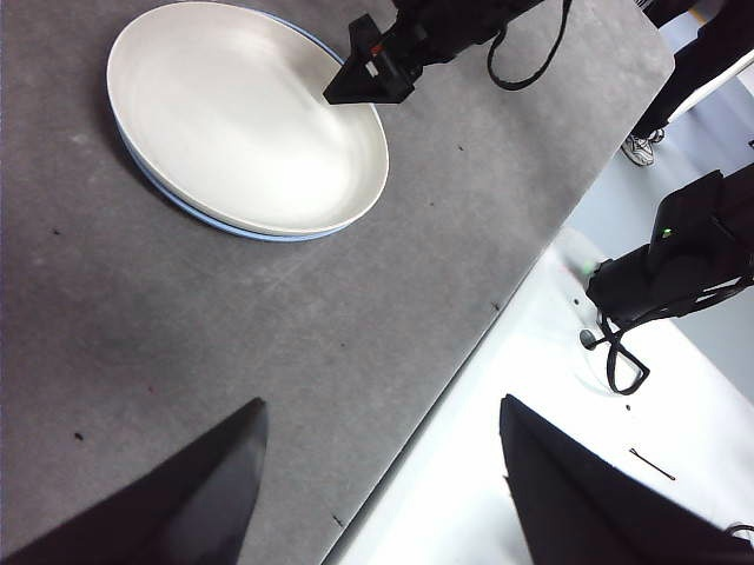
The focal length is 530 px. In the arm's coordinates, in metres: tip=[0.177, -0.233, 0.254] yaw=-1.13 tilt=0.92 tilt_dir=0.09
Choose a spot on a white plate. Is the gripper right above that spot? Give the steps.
White plate: at (216, 85)
Spot straight below the gripper: (223, 507)
Error right in the image ≈ -0.050 m
Error up in the image ≈ 0.295 m
Image right, in the arm's axes = (cos(yaw), sin(yaw)) = (cos(-1.13), sin(-1.13)) = (0.427, -0.904)
Image up, in the arm's axes = (-sin(yaw), cos(yaw)) = (0.904, 0.427)
Move = error right * image right + error up * image up = -0.050 * (0.427, -0.904) + 0.295 * (0.904, 0.427) = (0.245, 0.171) m
Target = tip + move = (0.177, -0.233) + (0.245, 0.171) = (0.422, -0.062) m
Distance to move = sqrt(0.245^2 + 0.171^2) = 0.299 m
Lined up (within 0.02 m)? 0.299 >= 0.02, so no
